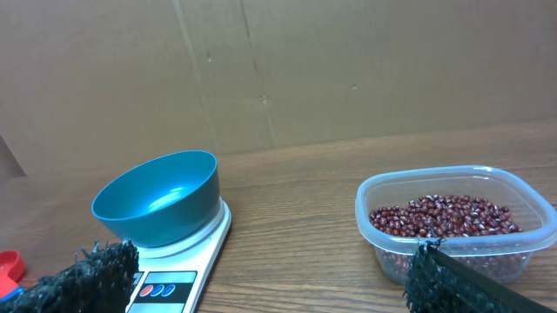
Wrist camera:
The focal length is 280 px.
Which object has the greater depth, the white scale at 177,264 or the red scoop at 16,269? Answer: red scoop
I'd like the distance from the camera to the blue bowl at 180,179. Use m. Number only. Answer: 0.456
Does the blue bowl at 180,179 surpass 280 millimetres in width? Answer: No
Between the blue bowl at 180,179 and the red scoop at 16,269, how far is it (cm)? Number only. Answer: 26.1
